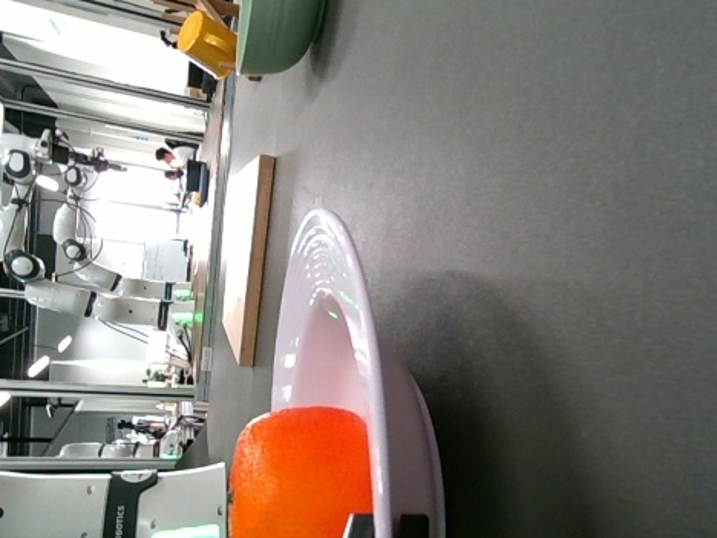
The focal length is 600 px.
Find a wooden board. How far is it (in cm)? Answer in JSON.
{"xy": [248, 187], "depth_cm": 71.6}
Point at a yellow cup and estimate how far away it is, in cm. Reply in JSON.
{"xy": [207, 42], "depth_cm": 86.1}
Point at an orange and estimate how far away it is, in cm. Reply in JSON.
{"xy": [299, 475], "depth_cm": 18.5}
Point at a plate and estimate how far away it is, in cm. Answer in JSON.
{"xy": [330, 356], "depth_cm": 26.3}
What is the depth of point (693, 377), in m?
0.112
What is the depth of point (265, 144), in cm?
71.3
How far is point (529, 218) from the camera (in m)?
0.168
